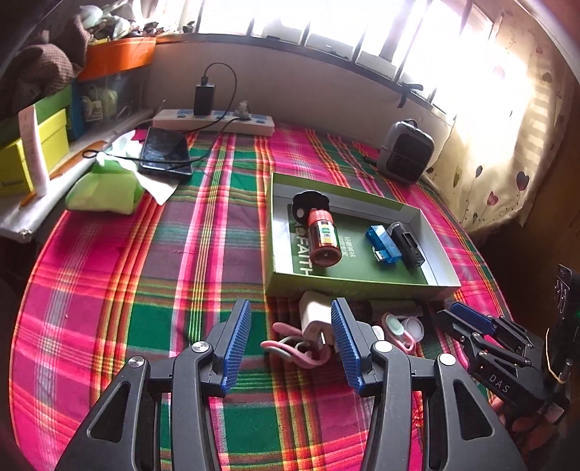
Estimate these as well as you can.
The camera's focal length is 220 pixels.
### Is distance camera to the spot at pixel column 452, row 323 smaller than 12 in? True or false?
true

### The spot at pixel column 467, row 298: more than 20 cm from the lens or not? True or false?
true

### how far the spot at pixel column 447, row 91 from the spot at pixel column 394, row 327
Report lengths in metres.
0.762

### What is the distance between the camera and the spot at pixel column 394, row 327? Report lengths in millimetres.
175

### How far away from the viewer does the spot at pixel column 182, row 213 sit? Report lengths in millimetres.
225

